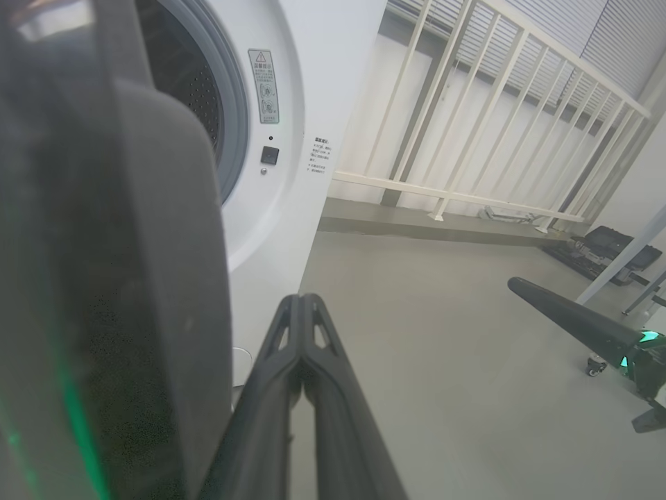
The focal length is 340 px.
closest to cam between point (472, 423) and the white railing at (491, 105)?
Point (472, 423).
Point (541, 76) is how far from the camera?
4.4 feet.
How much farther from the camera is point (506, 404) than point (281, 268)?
1.1 feet.
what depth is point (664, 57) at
5.3 feet.
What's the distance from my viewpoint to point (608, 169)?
5.9 feet.
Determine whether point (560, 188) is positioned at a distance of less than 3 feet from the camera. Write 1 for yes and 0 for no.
0
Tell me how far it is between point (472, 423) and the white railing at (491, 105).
3.7 feet.
